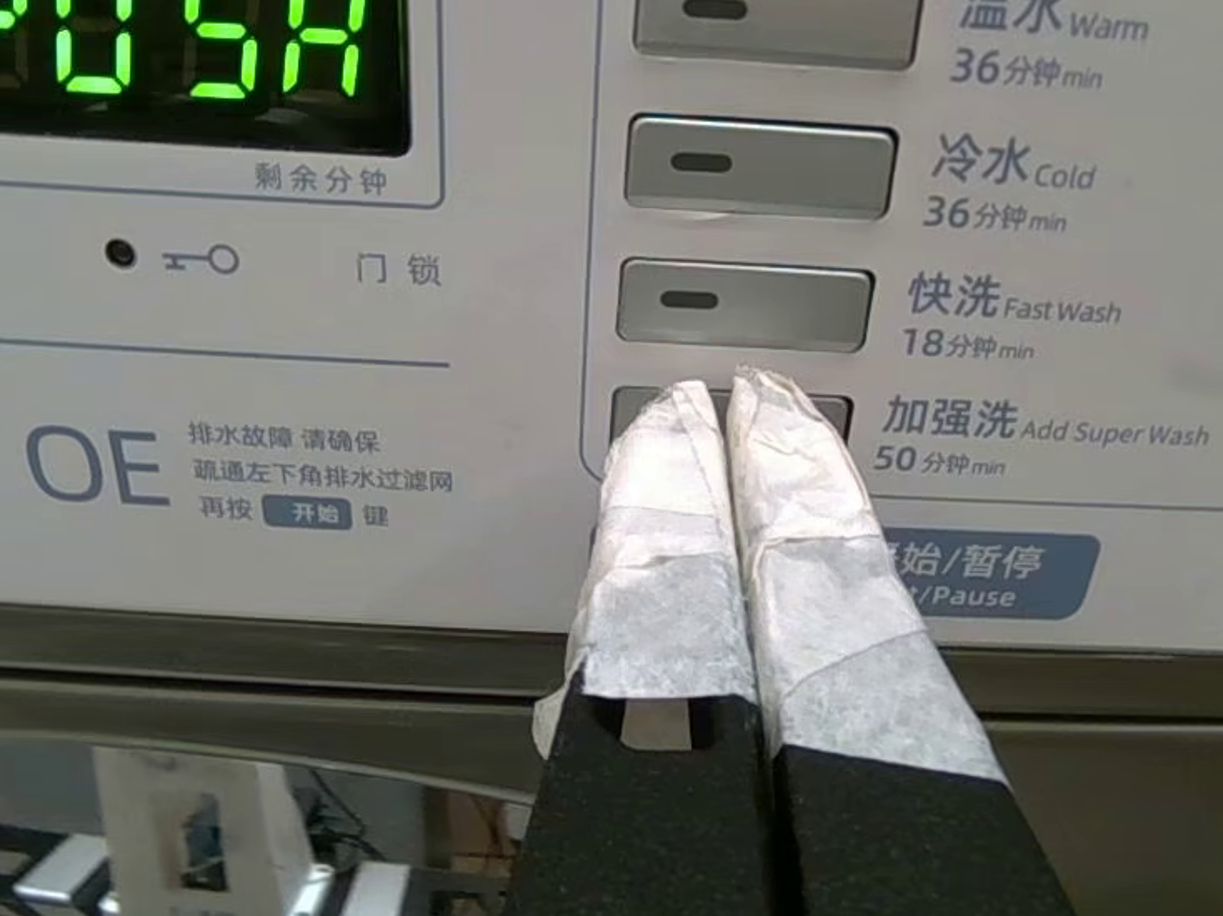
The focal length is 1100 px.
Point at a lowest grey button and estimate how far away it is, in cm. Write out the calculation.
Position in the image: (690, 303)
Opposite edges: (619, 298), (869, 312)
Size in the image = sqrt((869 - 619)**2 + (312 - 298)**2) = 250 px
True size ~ 3.0 cm
Distance = focal length * true size / size in the image = 1100 * 3.0 / 250 = 13.2 cm
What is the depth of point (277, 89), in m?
0.118
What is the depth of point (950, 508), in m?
0.145
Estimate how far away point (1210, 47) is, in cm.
11.8
